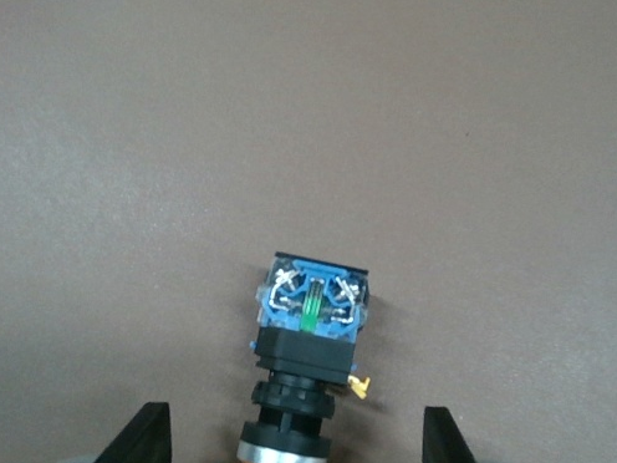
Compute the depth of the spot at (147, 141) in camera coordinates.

I'd estimate 20.6 cm.

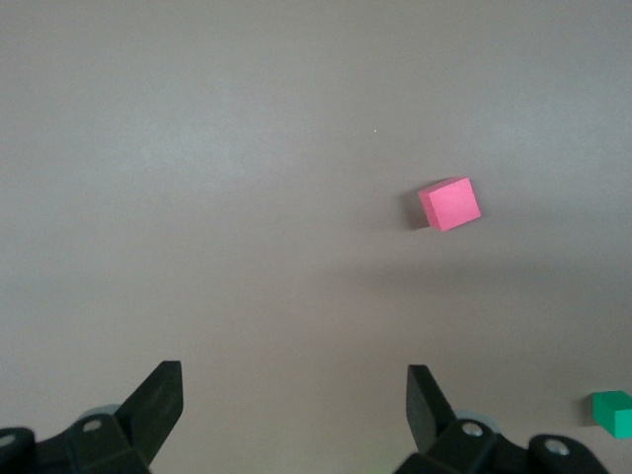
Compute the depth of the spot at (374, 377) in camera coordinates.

I'd estimate 64.5 cm.

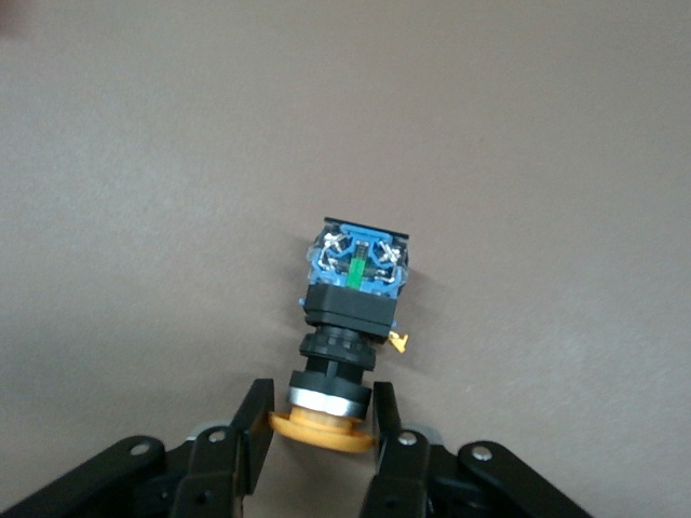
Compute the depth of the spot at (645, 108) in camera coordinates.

I'd estimate 19.0 cm.

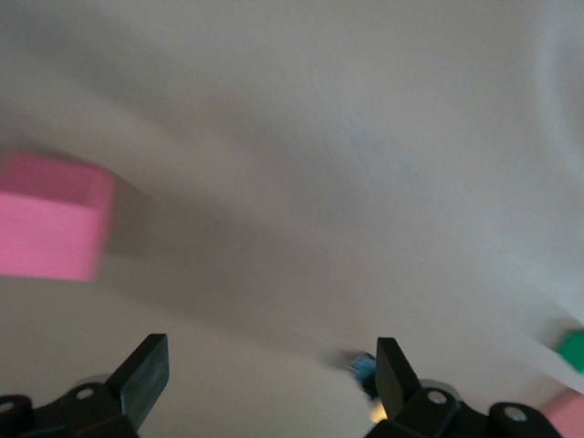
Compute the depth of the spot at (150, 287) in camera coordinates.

I'd estimate 32.7 cm.

